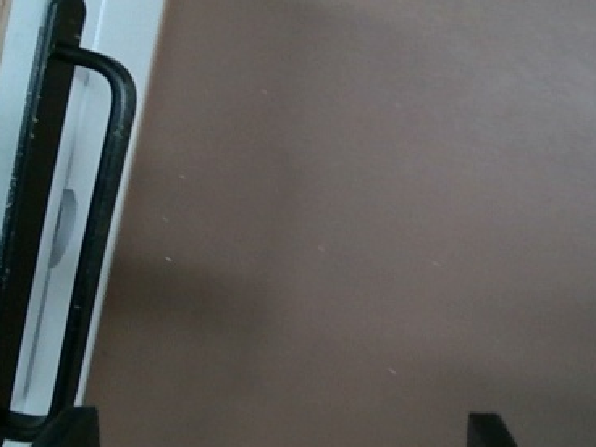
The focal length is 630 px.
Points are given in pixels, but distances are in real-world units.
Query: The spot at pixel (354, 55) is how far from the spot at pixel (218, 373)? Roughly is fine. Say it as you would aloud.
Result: Twenty-three centimetres.
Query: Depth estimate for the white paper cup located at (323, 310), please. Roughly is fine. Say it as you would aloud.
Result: No white paper cup in this image.
